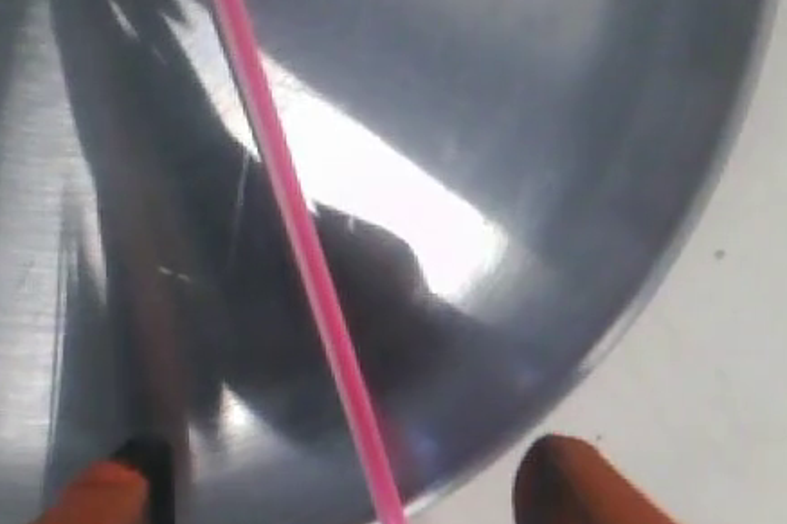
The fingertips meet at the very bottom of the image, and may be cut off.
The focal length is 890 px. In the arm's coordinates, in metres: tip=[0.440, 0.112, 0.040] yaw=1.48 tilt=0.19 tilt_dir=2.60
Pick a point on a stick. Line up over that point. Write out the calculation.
Stick: pixel (296, 218)
Spot straight below the gripper: (332, 382)
Gap right in the picture ~ -0.007 m
Gap up in the picture ~ 0.032 m
Picture right, in the arm's axes = (cos(yaw), sin(yaw)) = (cos(1.48), sin(1.48)) = (0.091, 0.996)
Picture up, in the arm's axes = (-sin(yaw), cos(yaw)) = (-0.996, 0.091)
Move = gap right * picture right + gap up * picture up = -0.007 * (0.091, 0.996) + 0.032 * (-0.996, 0.091) = (-0.033, -0.004) m
Goal = tip + move = (0.440, 0.112) + (-0.033, -0.004) = (0.407, 0.108) m
Distance to move = sqrt((-0.033)**2 + (-0.004)**2) = 0.033 m
Lined up already (within 0.02 m)? 0.033 >= 0.02, so no
